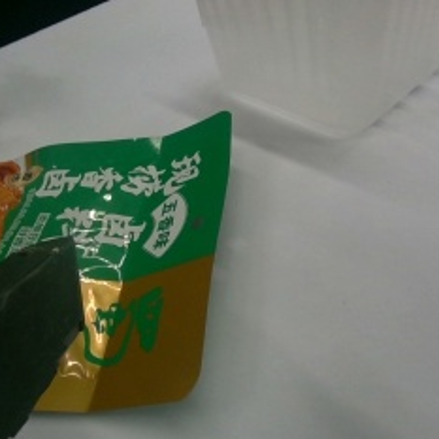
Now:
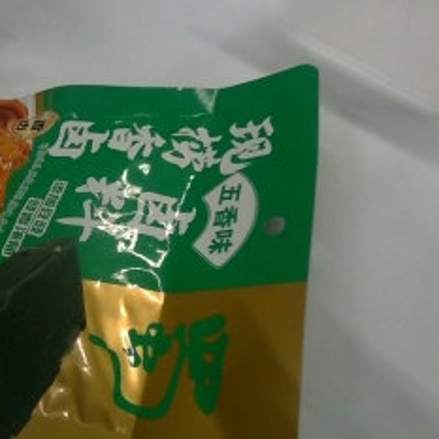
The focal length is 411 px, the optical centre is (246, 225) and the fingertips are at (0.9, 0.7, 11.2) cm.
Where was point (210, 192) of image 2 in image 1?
[156, 209]
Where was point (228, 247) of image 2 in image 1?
[166, 243]
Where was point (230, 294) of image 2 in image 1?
[166, 273]
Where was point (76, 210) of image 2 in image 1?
[56, 231]
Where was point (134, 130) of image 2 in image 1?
[100, 172]
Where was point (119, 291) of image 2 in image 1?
[89, 284]
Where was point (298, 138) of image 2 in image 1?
[217, 163]
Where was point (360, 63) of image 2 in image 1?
[276, 107]
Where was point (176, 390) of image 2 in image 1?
[127, 343]
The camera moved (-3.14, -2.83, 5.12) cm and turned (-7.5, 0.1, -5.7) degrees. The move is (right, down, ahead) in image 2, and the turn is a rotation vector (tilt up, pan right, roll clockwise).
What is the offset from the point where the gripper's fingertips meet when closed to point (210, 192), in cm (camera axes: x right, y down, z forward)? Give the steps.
Same point in image 1: (156, 209)
Lens distortion: small
Corrected for the turn = (156, 209) rotated by (7.5, -0.1, 5.7) degrees = (159, 145)
Shift in x = 159 - 210 = -51 px
Pixels from centre = 159 - 246 = -87 px
Depth = (focal length · move right - pixels from centre · move ahead) / shift = (411 · (-3.14) - (-87) · 5.12) / (-51) = (-1290.54 - (-445.44)) / (-51) = -845.1 / (-51) = 16.6 cm
Right of the camera = (x - centre x) · depth / focal length = (210 - 246) · 16.6 / 411 = -1.5 cm
Down from the camera = (y - centre y) · depth / focal length = (192 - 225) · 16.6 / 411 = -1.3 cm
Offset = (right, down, depth) - fingertips = (-1.5, -1.3, 16.6) - (0.9, 0.7, 11.2) = (-2.4, -2.0, 5.4) cm
Between the fingers? no
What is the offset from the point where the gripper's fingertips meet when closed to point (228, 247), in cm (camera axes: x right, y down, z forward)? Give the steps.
Same point in image 1: (166, 243)
Lens distortion: small
Corrected for the turn = (166, 243) rotated by (7.5, -0.1, 5.7) degrees = (166, 181)
Shift in y = 181 - 247 = -66 px
Pixels from centre = 181 - 225 = -44 px
Depth = (focal length · move down - pixels from centre · move ahead) / shift = (411 · (-2.83) - (-44) · 5.12) / (-66) = (-1163.13 - (-225.28)) / (-66) = -937.85 / (-66) = 14.2 cm
Right of the camera = (x - centre x) · depth / focal length = (228 - 246) · 14.2 / 411 = -0.6 cm
Down from the camera = (y - centre y) · depth / focal length = (247 - 225) · 14.2 / 411 = 0.8 cm
Offset = (right, down, depth) - fingertips = (-0.6, 0.8, 14.2) - (0.9, 0.7, 11.2) = (-1.5, 0.1, 3.0) cm
Between the fingers? no
